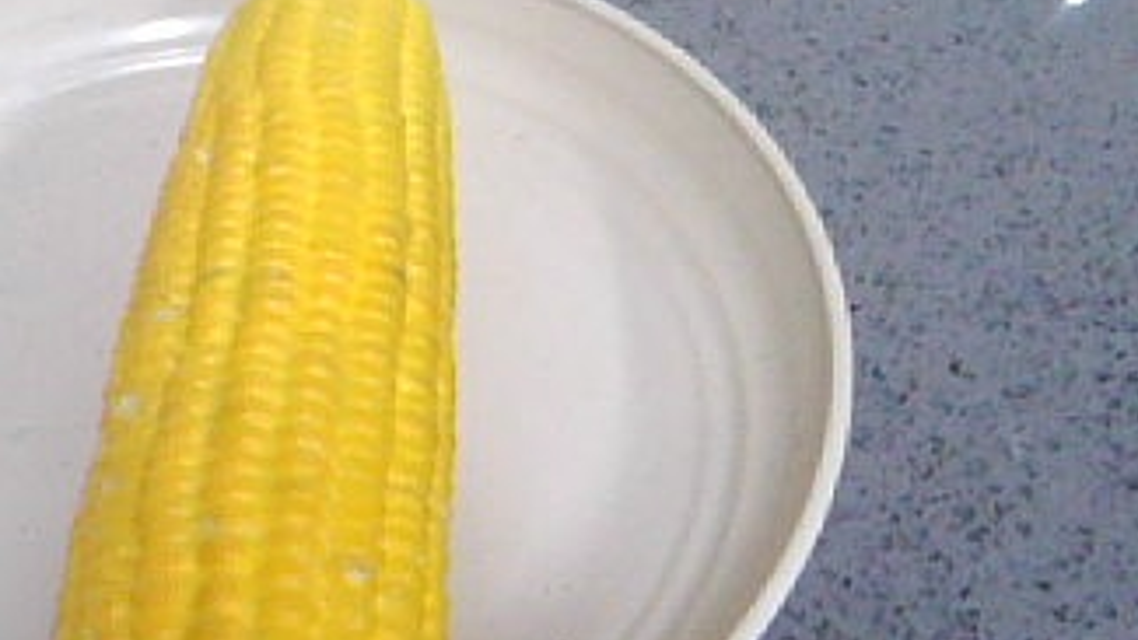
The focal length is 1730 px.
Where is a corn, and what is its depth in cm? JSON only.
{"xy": [250, 634], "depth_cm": 20.6}
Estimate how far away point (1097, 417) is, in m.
0.284
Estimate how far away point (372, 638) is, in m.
0.213
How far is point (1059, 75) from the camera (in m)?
0.341
